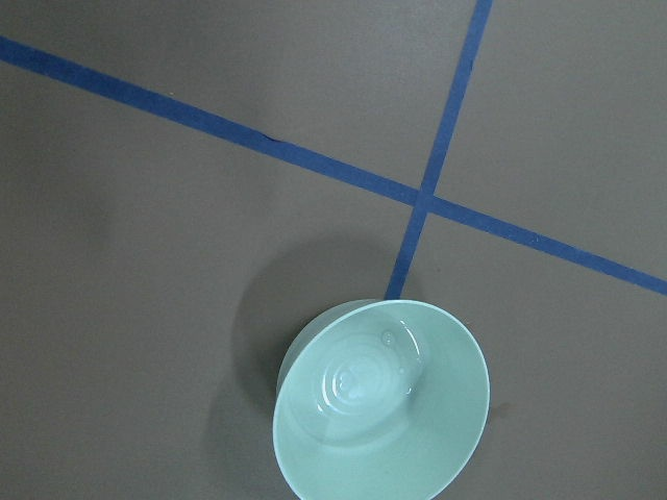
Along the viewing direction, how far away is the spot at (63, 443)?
The distance between the camera and the spot at (63, 443) comes out to 24.2 centimeters.
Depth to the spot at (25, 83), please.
The distance between the camera and the spot at (25, 83) comes out to 21.3 centimeters.
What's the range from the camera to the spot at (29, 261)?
The distance between the lens and the spot at (29, 261) is 22.4 centimeters.
